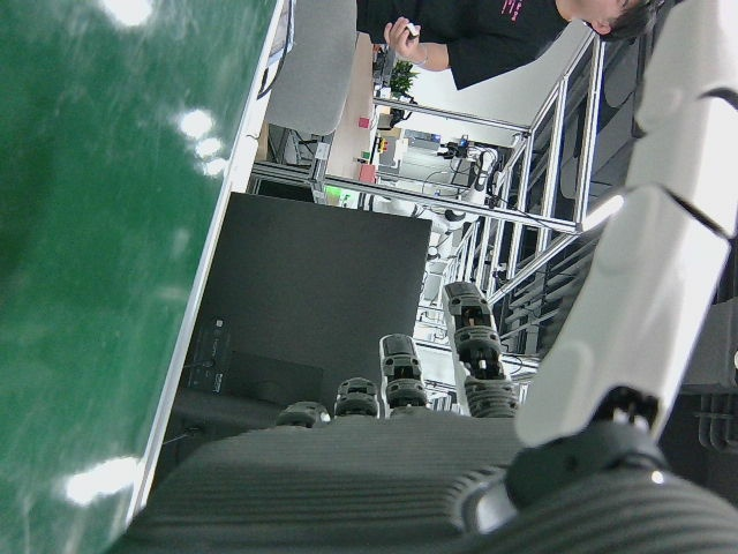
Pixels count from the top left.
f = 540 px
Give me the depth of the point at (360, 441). 9.4 centimetres
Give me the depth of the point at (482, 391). 18.6 centimetres
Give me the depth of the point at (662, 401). 7.3 centimetres
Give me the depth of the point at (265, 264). 69.3 centimetres
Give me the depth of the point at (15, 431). 14.8 centimetres
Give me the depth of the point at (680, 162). 7.7 centimetres
